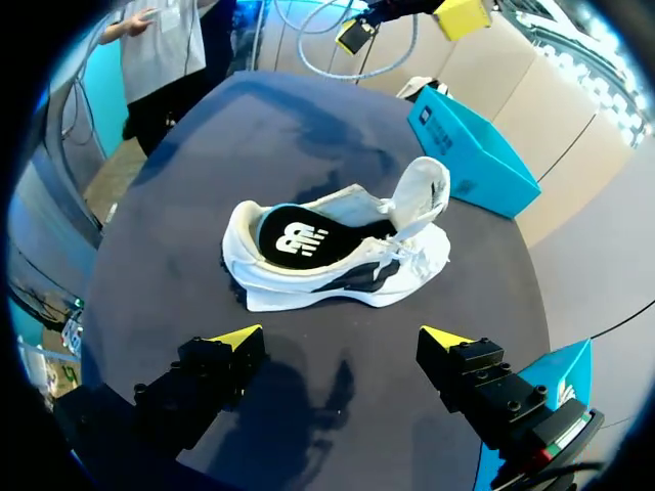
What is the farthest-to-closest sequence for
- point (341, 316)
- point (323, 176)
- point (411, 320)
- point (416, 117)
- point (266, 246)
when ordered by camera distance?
point (416, 117), point (323, 176), point (411, 320), point (341, 316), point (266, 246)

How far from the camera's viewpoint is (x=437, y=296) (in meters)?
0.299

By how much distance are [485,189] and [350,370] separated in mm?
460

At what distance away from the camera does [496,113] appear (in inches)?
56.51

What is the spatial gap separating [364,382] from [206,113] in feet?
2.100

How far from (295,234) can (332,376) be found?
0.161m

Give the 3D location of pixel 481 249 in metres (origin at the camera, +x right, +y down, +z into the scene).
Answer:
(0.291, -0.005, 0.382)

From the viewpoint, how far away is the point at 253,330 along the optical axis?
3.67 inches

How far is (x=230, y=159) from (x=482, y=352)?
0.414 metres

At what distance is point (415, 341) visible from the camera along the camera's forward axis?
10.16 inches

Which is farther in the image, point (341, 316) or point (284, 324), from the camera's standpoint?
point (341, 316)

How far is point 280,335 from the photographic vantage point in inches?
8.76

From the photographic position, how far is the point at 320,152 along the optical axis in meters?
0.382

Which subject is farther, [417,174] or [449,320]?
[449,320]

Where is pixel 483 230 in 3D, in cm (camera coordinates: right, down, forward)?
(32.4, -4.8, 41.5)

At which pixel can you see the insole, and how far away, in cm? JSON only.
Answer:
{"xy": [292, 238], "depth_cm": 19.3}

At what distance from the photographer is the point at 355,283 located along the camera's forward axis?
213 millimetres

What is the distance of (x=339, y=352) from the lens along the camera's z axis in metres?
0.229
